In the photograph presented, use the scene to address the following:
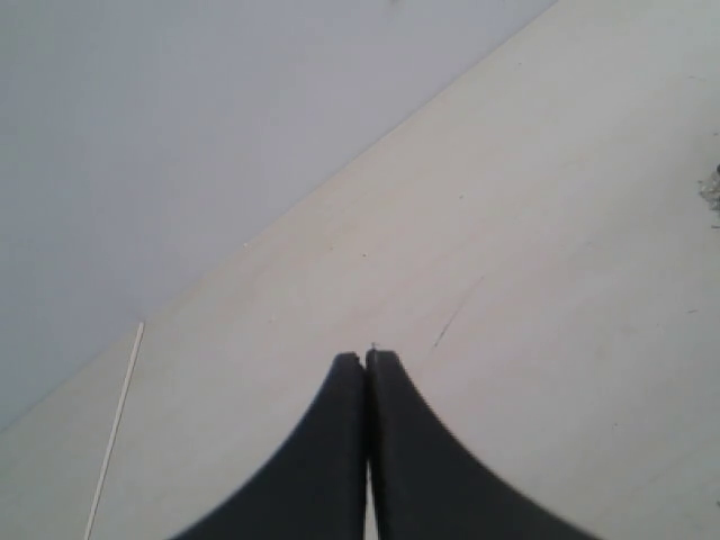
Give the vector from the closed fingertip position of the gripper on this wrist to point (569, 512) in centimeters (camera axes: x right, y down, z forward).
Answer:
(9.4, 8.9, 13.4)

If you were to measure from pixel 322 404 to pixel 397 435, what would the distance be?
16 mm

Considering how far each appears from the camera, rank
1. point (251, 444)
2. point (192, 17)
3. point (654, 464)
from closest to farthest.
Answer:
point (654, 464) → point (251, 444) → point (192, 17)

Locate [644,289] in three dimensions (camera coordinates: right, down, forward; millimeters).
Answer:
(158, 25, 309)

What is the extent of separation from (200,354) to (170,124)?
0.830 ft

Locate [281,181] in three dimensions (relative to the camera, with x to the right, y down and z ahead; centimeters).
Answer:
(-9.3, -7.8, 67.8)

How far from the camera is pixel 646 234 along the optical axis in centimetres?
33.4

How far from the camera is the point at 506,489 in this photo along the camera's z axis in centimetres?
6.8

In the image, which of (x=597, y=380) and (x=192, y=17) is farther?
(x=192, y=17)

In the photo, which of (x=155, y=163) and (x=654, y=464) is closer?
(x=654, y=464)

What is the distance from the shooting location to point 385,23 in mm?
611

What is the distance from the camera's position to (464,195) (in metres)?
0.482

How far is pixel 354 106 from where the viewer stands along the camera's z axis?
2.135ft

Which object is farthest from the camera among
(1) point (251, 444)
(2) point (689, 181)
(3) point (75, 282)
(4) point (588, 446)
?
(3) point (75, 282)

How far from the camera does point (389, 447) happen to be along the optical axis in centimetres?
8.0

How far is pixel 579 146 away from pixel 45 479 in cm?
62.4

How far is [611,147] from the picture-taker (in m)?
0.408

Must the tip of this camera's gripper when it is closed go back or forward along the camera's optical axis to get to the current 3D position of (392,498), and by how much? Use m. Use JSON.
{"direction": "back", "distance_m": 0.052}

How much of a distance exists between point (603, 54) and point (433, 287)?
27.2cm

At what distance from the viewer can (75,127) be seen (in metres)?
0.591

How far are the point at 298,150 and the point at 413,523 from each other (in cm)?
62.3

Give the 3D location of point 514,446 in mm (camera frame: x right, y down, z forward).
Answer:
(82, 105, 292)

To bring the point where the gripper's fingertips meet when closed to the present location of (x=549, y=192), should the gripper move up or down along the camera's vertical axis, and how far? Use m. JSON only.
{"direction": "up", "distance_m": 0.071}

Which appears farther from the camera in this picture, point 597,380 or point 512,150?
point 512,150

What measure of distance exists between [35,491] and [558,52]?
27.88 inches

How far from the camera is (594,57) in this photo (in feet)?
1.663

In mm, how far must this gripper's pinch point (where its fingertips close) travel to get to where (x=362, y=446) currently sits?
29
